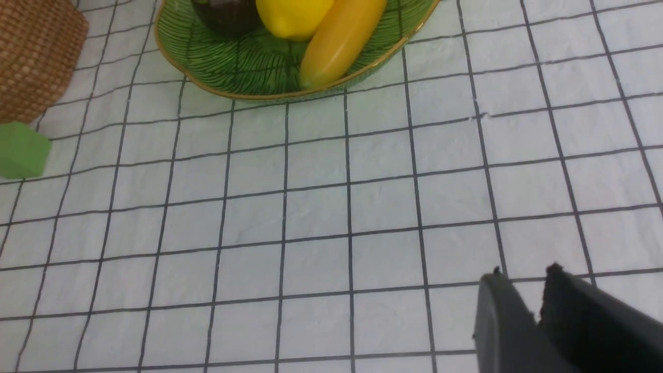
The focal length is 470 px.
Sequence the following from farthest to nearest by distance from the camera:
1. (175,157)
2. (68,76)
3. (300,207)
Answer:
(68,76), (175,157), (300,207)

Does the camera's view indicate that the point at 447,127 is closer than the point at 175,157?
Yes

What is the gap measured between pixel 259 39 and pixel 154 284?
0.230 metres

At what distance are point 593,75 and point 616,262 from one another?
0.138 meters

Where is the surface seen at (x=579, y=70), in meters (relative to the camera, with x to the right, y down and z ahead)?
(0.171, -0.090, 0.340)

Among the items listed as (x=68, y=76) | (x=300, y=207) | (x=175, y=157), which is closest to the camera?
(x=300, y=207)

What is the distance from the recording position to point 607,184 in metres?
0.300

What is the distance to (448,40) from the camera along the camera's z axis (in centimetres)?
37.6

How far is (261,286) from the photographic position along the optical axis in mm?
322

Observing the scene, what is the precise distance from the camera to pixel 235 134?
38.2 cm

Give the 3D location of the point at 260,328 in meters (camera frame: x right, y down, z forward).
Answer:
(-0.053, 0.088, 0.310)

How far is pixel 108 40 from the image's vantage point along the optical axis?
473 millimetres

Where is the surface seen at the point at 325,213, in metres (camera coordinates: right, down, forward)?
(-0.011, 0.013, 0.335)

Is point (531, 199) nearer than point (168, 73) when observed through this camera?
Yes

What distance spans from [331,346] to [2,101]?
0.356 metres

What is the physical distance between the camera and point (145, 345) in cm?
32.2

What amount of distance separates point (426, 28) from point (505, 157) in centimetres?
13.5

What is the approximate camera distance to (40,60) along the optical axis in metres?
0.423

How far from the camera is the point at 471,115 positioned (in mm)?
343

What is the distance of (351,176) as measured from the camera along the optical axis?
0.343 meters

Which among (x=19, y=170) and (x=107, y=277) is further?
(x=19, y=170)

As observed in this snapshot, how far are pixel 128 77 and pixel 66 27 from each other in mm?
93

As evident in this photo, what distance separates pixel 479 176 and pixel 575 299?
9.00 inches
